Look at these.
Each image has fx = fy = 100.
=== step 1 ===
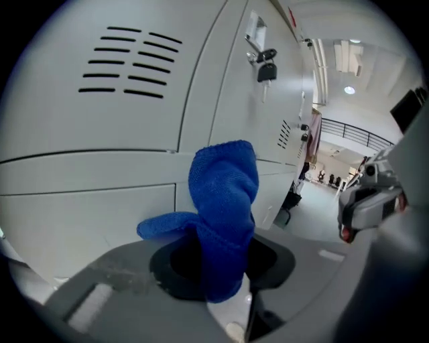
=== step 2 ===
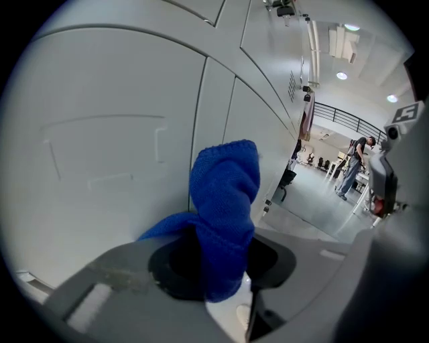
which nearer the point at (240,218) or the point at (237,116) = the point at (240,218)
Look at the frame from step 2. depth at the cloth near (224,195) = 7.0 centimetres
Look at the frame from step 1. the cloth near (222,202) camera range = 7.0 centimetres
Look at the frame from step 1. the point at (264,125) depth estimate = 14.5 centimetres
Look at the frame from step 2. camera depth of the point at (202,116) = 6.6 centimetres
